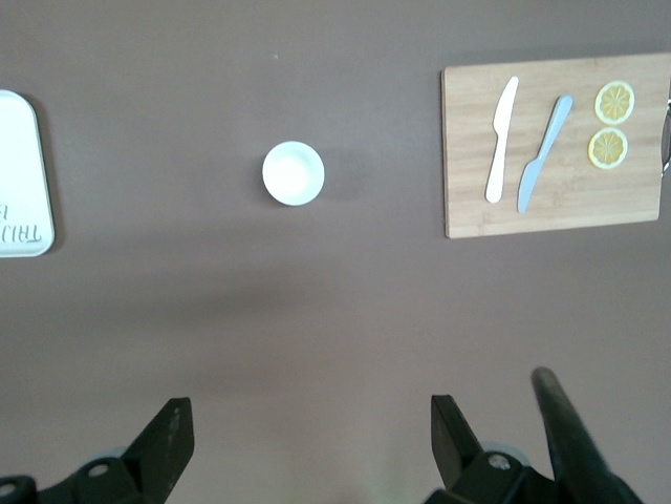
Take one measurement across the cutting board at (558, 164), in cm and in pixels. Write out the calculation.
Actual size: about 23.8 cm
Edges: (552, 61), (563, 229)
Size in pixels = sqrt((563 - 552)^2 + (229 - 61)^2) = 168 px
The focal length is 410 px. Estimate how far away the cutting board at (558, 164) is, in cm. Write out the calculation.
Depth = focal length * actual size / size in pixels = 410 * 23.8 / 168 = 58.1 cm
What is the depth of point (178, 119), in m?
0.555
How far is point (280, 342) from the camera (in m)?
0.626
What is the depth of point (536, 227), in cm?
60.0
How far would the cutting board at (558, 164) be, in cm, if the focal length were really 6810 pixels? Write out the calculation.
Depth = focal length * actual size / size in pixels = 6810 * 23.8 / 168 = 964.8 cm
